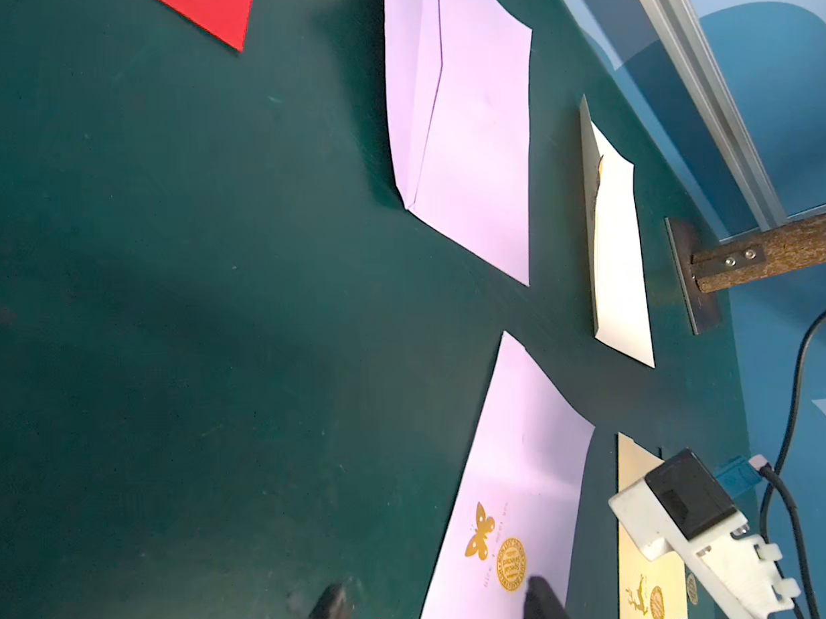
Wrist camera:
How much further along its pointing direction must the tool tip go to reach the level of the purple envelope located at [456, 44]?

10.7 inches.

lateral/vertical alignment correction for the purple envelope located at [456, 44]

Right by 0.5 inches; up by 4.4 inches.

Where is the gold seal located at [510, 560] left-right relative to the gripper fingers, and how far?

Right by 1.5 inches.

Along the approach axis, how far is the gold seal located at [510, 560] ahead of the jaws?

3.9 inches.

What advance is still needed to bring the fingertips level with the gold butterfly located at [483, 521]?

4.0 inches.

